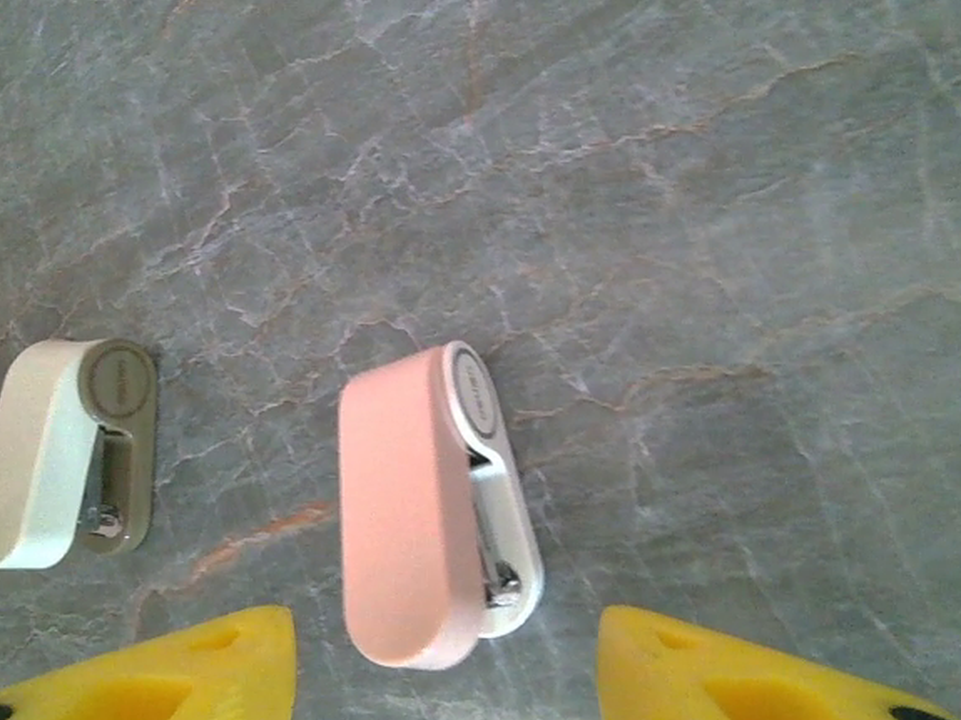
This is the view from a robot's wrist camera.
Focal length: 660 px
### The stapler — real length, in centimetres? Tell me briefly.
6.0 cm, roughly.

